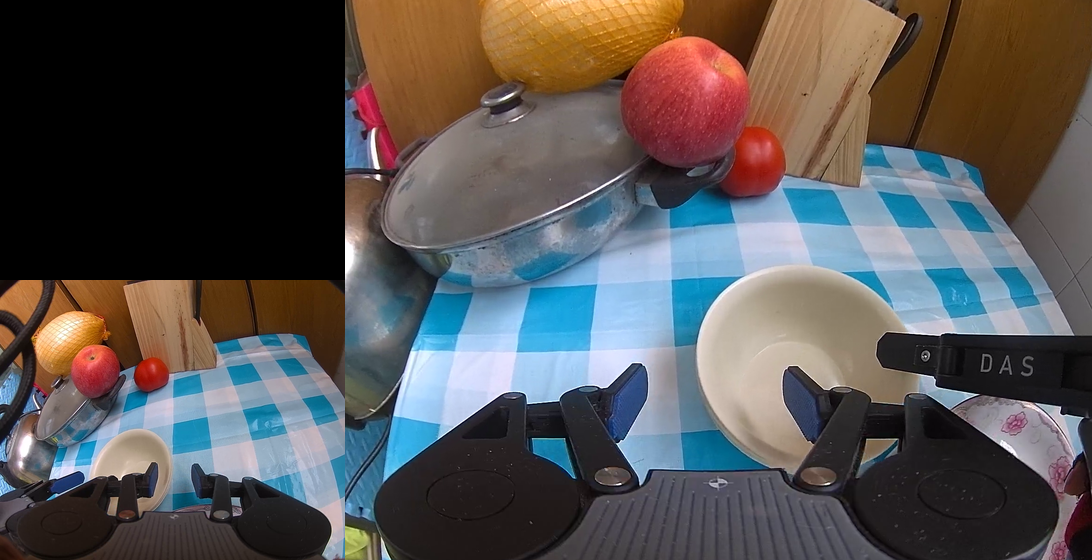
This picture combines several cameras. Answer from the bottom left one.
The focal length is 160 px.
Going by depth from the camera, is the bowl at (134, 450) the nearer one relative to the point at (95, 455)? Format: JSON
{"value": true}

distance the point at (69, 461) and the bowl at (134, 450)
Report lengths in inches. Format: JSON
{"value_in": 9.3}

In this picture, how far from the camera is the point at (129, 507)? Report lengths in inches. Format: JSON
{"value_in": 2.4}

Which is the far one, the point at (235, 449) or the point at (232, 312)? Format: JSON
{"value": "point at (232, 312)"}

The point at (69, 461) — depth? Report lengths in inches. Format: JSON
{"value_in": 12.3}

